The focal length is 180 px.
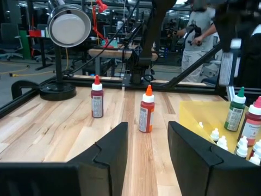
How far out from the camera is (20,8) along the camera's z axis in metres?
3.665

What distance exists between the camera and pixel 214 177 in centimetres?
5.6

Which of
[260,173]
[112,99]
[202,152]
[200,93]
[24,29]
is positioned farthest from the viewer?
[24,29]

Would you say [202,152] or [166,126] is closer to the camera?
[202,152]

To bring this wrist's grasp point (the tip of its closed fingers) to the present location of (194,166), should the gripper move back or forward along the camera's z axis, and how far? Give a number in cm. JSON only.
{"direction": "back", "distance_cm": 3.9}

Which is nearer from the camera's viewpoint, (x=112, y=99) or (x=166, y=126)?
(x=166, y=126)

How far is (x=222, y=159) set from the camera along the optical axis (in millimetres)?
61

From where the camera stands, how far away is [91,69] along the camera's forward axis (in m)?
2.223

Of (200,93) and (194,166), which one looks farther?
(200,93)

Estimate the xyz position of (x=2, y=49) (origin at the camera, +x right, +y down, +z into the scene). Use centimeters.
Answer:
(-268.1, -101.9, 370.2)

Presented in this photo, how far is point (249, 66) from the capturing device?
153.4cm

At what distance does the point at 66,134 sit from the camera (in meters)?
0.420

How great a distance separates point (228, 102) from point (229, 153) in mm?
484

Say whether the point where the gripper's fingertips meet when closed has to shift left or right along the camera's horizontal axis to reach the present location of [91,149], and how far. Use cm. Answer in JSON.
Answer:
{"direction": "left", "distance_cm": 2.8}

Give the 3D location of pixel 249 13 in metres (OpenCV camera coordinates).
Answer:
(0.238, -0.170, 0.346)

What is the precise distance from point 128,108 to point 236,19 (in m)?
0.372

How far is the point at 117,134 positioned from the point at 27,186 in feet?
0.171

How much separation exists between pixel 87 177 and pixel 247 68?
1853 millimetres

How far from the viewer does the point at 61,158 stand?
34.2cm

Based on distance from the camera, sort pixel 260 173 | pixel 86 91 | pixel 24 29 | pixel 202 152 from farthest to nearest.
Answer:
pixel 24 29, pixel 86 91, pixel 202 152, pixel 260 173

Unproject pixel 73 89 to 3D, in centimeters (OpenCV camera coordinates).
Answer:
(-20.5, -3.3, 64.5)

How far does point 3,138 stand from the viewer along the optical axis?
0.390 meters

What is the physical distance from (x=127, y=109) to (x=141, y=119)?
135 millimetres

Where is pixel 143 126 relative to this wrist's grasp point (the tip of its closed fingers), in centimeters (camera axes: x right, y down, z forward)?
(2.0, 5.0, 33.3)

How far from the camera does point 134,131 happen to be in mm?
447

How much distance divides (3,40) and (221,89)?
171.62 inches

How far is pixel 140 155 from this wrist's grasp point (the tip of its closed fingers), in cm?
27.4
